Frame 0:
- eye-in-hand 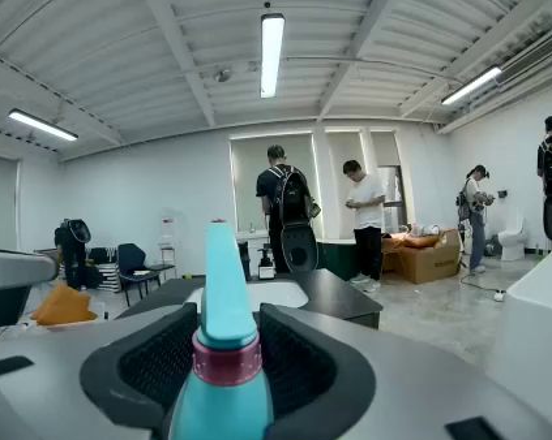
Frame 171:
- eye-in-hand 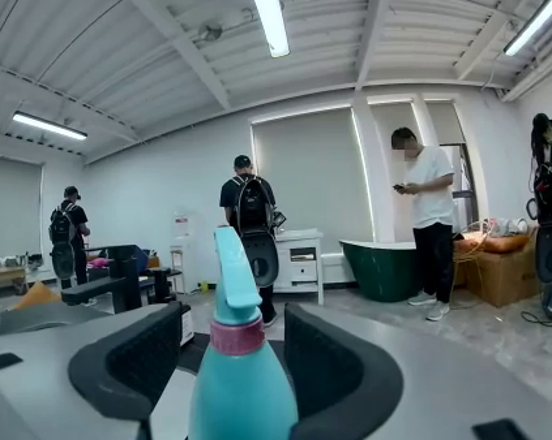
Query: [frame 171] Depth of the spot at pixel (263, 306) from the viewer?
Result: 1.80 m
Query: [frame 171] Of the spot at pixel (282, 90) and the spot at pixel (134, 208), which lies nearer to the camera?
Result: the spot at pixel (282, 90)
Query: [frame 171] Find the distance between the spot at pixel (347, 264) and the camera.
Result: 2.64 m
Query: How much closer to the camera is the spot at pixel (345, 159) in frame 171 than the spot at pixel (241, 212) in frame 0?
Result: 0.71 m
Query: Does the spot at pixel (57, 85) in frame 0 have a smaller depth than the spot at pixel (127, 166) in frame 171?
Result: yes
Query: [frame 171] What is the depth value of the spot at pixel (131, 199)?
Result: 3.12 m
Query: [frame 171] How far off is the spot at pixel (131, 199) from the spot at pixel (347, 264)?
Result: 3.88 m
